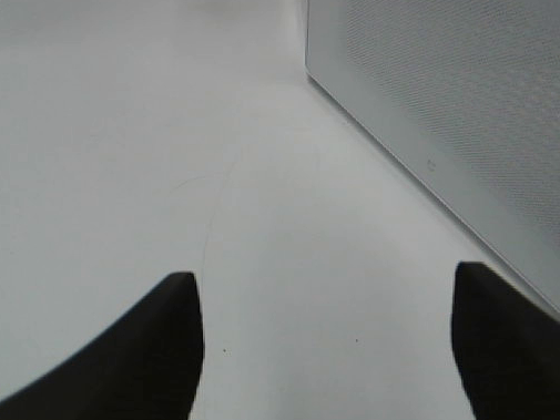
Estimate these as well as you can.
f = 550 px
Q: From the wrist camera's point of view, how high or low is the white microwave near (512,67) relative to the gripper's aim in centimetres? Return JSON. Count down as positive.
A: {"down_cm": -2.5}
Q: If I wanted my jaws lined up with the white microwave, how far would I slide sideways in centimetres? Return JSON. Positive means right.
A: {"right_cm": 10.4}
Q: How much more must the gripper move forward for its fingers to be level with the white microwave in centimetres? Return JSON.
A: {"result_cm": 19.9}
